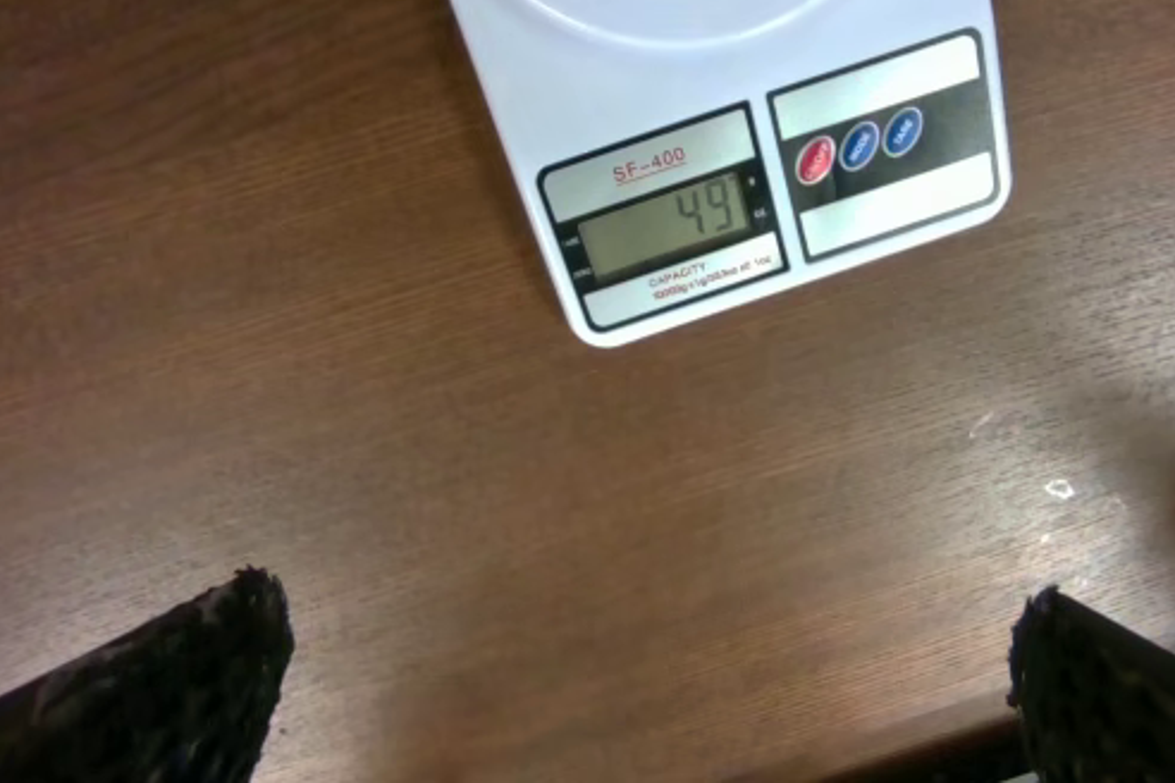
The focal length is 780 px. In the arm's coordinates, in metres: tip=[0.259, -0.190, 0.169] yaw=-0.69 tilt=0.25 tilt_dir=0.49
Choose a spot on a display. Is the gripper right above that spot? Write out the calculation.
Display: pixel (688, 218)
Spot straight below the gripper: (613, 346)
Gap right in the image: about 0.024 m
Gap up in the image: about 0.043 m
Image right, in the arm's axes = (cos(yaw), sin(yaw)) = (cos(-0.69), sin(-0.69)) = (0.771, -0.637)
Image up, in the arm's axes = (-sin(yaw), cos(yaw)) = (0.637, 0.771)
Move = gap right * image right + gap up * image up = 0.024 * (0.771, -0.637) + 0.043 * (0.637, 0.771) = (0.046, 0.018) m
Goal = tip + move = (0.259, -0.190) + (0.046, 0.018) = (0.305, -0.172) m
Distance to move = sqrt(0.046^2 + 0.018^2) = 0.049 m
Lined up (within 0.02 m)? 0.049 >= 0.02, so no
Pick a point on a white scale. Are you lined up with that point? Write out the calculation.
White scale: pixel (746, 106)
Spot straight below the gripper: (613, 346)
Gap right in the image: about 0.041 m
Gap up in the image: about 0.076 m
Image right, in the arm's axes = (cos(yaw), sin(yaw)) = (cos(-0.69), sin(-0.69)) = (0.771, -0.637)
Image up, in the arm's axes = (-sin(yaw), cos(yaw)) = (0.637, 0.771)
Move = gap right * image right + gap up * image up = 0.041 * (0.771, -0.637) + 0.076 * (0.637, 0.771) = (0.080, 0.032) m
Goal = tip + move = (0.259, -0.190) + (0.080, 0.032) = (0.339, -0.158) m
Distance to move = sqrt(0.080^2 + 0.032^2) = 0.086 m
Lined up (within 0.02 m)? 0.086 >= 0.02, so no
